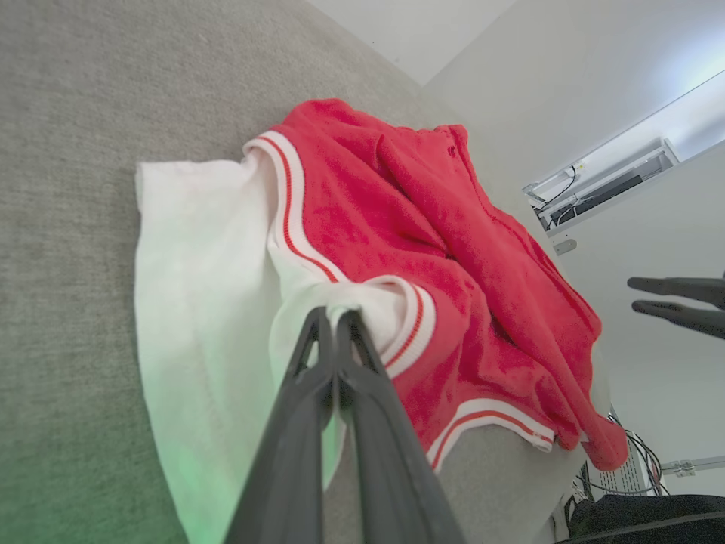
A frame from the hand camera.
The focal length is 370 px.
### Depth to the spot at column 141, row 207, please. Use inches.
4.6 in

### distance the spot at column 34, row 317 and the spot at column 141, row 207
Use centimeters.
4.4 cm

